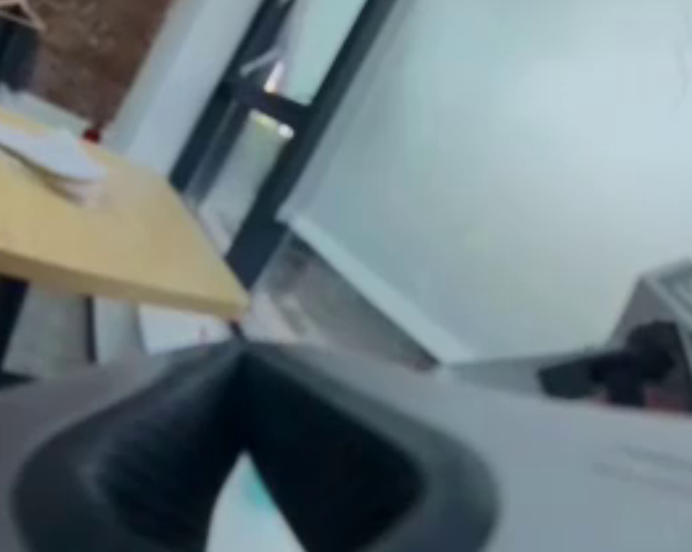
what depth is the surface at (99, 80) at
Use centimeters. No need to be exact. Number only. 230
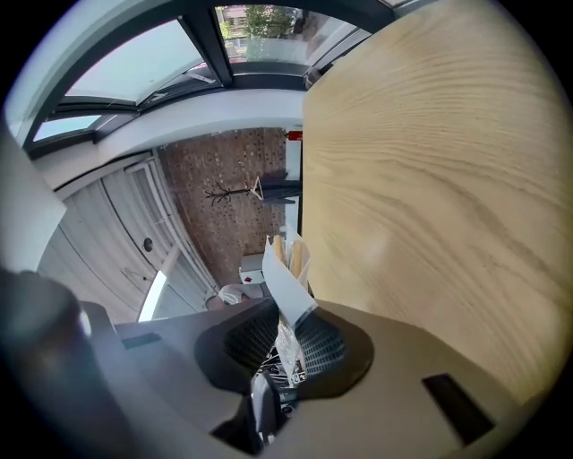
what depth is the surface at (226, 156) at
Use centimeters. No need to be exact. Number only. 203
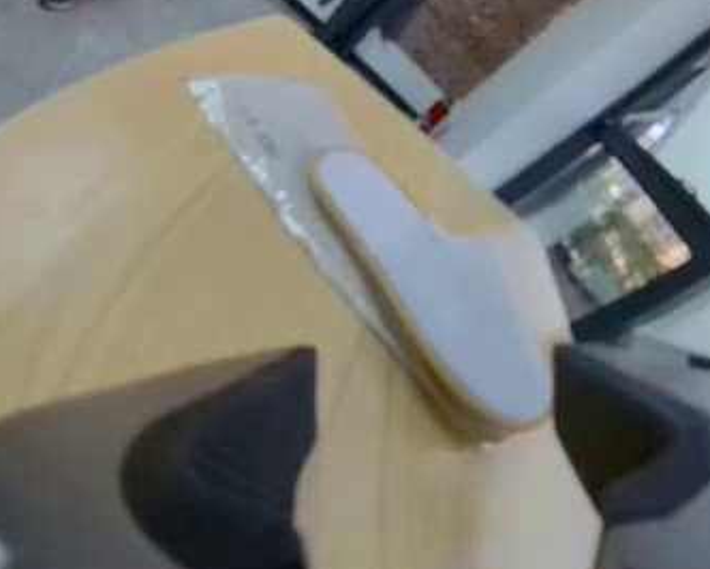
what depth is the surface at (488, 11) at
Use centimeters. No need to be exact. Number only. 161
